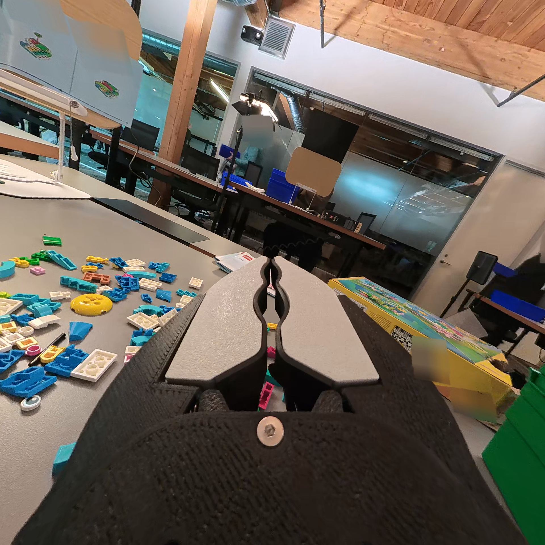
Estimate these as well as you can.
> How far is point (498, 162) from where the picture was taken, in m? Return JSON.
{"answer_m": 3.01}
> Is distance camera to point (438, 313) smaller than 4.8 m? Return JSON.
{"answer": true}
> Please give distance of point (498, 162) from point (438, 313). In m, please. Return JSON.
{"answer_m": 2.22}
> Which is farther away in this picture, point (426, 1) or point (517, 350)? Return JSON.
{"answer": "point (517, 350)"}
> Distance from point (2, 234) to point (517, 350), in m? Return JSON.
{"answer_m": 5.02}
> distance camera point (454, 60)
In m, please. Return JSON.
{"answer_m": 2.83}
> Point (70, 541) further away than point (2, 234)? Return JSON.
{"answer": false}
